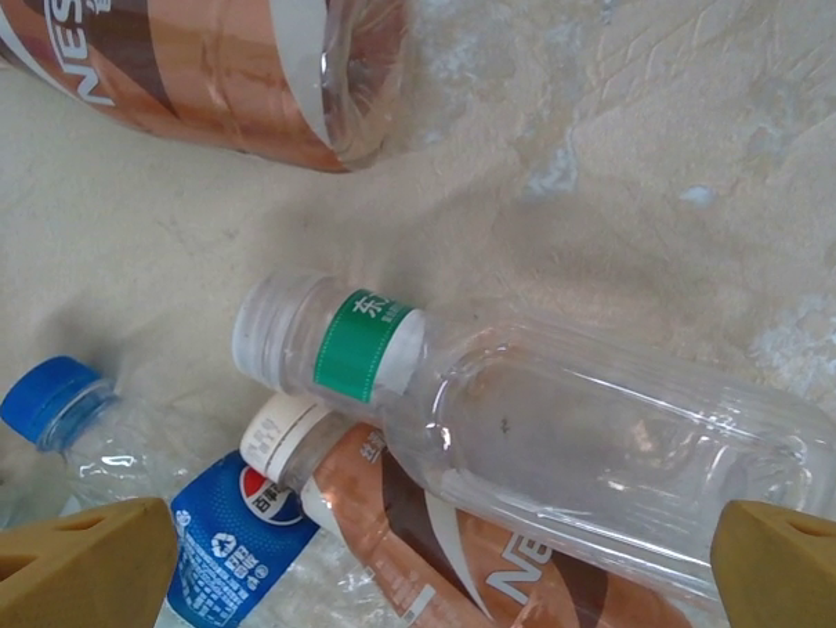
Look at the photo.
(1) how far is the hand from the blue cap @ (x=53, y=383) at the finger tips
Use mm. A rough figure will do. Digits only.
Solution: 163
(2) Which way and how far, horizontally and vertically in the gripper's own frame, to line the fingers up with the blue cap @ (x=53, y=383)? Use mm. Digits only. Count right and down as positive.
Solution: -135, 28
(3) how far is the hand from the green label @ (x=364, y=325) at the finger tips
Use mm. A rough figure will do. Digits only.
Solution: 74
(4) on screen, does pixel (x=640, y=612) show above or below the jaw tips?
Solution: below
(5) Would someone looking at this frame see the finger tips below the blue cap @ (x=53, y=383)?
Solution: yes
